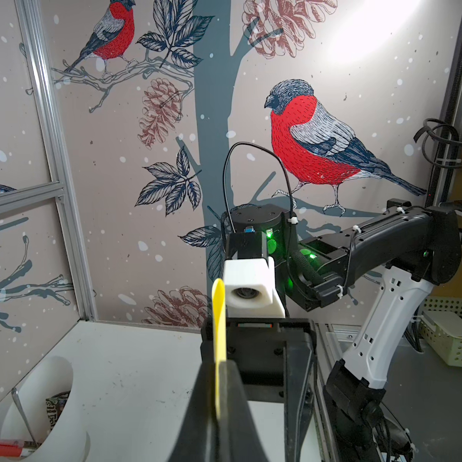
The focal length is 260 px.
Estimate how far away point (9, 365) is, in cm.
65.9
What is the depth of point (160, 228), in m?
0.795
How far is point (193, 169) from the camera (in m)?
0.728
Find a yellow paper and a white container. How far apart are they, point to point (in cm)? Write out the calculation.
Yellow paper: pixel (220, 299), depth ≈ 11.1 cm
White container: pixel (48, 380), depth ≈ 48.0 cm
Difference across the image ≈ 40.1 cm
Depth difference = 48.0 - 11.1 = 36.9 cm
Total distance = √(difference across the image² + depth difference²) = √(40.1² + 36.9²) = 54.5 cm
